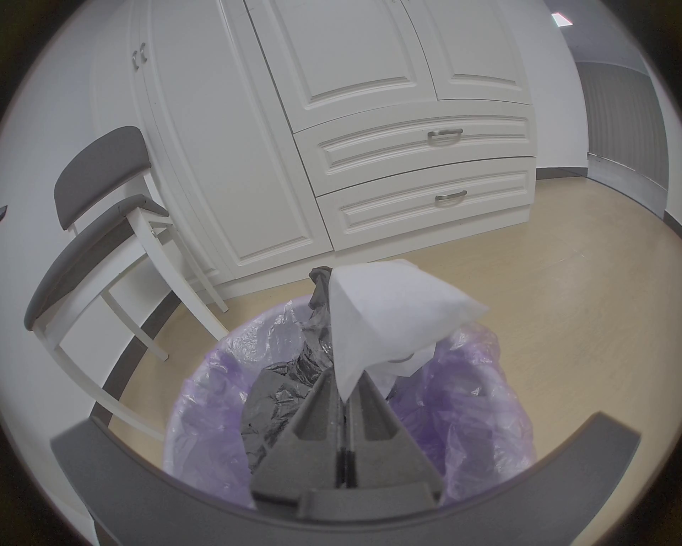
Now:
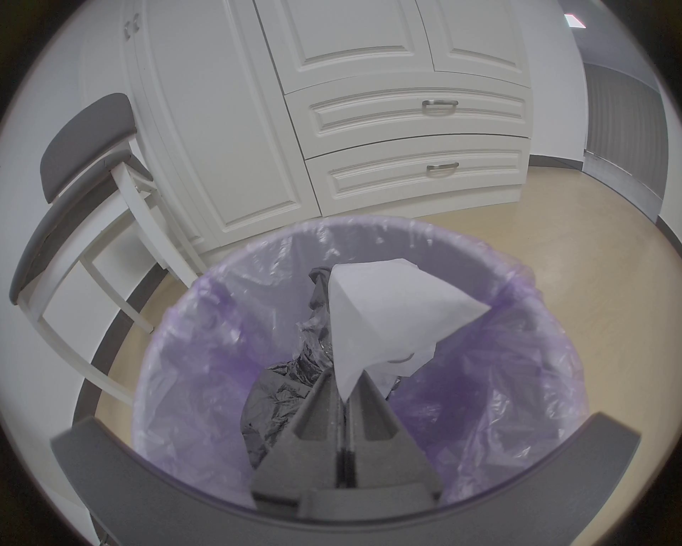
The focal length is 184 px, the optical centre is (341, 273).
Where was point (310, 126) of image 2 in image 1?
[320, 164]
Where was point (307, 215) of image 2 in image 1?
[319, 250]
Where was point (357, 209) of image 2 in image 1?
[368, 242]
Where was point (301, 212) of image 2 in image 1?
[313, 246]
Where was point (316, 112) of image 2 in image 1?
[325, 150]
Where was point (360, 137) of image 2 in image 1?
[368, 172]
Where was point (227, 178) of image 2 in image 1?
[240, 215]
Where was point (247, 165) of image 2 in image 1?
[260, 202]
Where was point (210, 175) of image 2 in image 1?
[224, 211]
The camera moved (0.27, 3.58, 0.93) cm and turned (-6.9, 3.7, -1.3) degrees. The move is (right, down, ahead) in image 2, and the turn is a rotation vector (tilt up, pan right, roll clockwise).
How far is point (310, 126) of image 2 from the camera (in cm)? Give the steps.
In image 1: (320, 164)
Lens distortion: too large to triangulate
Estimated depth ≈ 39.3 cm
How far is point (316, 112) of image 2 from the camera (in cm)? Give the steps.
In image 1: (325, 150)
Lens distortion: too large to triangulate
Estimated depth ≈ 36.8 cm
